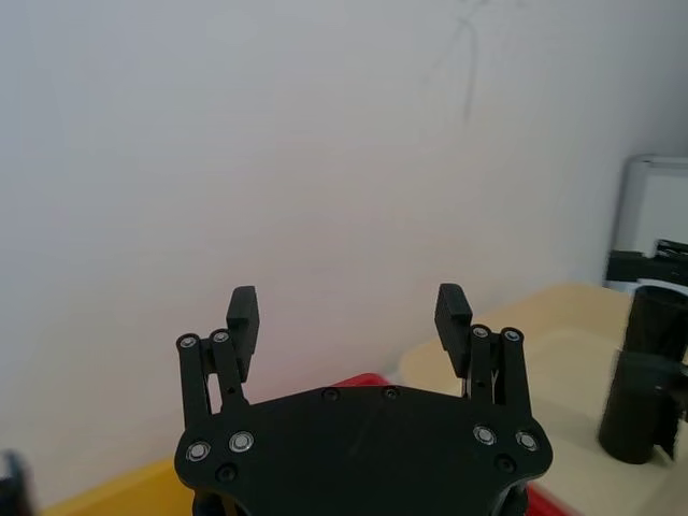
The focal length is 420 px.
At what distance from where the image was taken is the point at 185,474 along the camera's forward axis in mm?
98

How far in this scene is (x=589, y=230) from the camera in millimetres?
783

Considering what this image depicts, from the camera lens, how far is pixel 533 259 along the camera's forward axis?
0.71 m

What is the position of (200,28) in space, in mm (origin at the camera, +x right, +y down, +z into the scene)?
(-111, -180, 326)

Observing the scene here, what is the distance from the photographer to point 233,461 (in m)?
0.10

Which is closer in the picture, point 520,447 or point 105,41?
point 520,447

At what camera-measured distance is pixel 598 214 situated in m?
0.78

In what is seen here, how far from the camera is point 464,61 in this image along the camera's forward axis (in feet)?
1.65

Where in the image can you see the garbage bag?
(640, 413)

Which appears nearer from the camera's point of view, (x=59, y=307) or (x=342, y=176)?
(x=59, y=307)

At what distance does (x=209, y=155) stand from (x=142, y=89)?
6.9cm

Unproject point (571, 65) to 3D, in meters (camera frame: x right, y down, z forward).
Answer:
(0.341, -0.291, 0.625)

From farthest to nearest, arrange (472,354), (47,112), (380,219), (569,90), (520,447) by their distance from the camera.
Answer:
(569,90), (380,219), (47,112), (472,354), (520,447)

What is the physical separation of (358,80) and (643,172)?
1.846 ft

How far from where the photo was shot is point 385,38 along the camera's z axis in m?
0.43

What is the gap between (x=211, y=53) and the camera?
1.101ft

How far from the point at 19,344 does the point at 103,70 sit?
0.20 m

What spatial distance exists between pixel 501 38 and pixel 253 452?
0.58 m
